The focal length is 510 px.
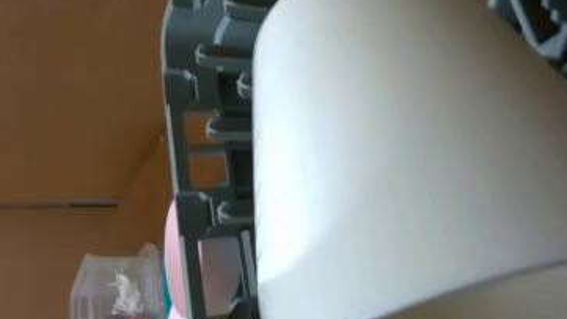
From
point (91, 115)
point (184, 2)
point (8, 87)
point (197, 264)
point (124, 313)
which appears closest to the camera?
point (197, 264)

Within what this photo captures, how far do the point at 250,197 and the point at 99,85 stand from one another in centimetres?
36.2

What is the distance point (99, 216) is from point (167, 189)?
59.4cm

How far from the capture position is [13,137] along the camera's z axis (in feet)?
2.398

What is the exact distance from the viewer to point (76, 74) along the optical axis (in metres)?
0.593

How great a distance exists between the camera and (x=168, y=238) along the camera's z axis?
0.553 metres

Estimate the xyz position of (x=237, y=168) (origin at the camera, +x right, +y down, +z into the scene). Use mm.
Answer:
(-32, 7, 361)

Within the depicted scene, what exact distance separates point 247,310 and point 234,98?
305 millimetres

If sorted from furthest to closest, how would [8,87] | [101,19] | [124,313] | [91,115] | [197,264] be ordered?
[124,313], [91,115], [8,87], [101,19], [197,264]

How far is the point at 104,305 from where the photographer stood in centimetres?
101.0

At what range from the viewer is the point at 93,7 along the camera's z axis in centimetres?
47.9

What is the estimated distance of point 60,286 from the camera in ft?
3.924

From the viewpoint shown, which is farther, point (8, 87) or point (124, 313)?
point (124, 313)

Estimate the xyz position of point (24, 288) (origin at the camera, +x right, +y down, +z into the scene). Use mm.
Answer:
(-599, 298, 1166)

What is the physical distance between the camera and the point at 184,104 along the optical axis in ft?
1.204

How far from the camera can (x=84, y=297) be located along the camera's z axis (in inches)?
39.44

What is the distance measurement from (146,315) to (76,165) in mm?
291

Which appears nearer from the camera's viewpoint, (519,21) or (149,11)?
(519,21)

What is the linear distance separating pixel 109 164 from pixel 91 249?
0.426 meters

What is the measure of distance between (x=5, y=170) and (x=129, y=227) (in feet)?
0.863

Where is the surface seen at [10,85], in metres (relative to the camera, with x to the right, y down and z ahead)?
(-0.325, -0.088, 0.592)

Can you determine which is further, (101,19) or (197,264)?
(101,19)

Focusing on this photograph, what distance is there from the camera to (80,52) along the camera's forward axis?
21.54 inches
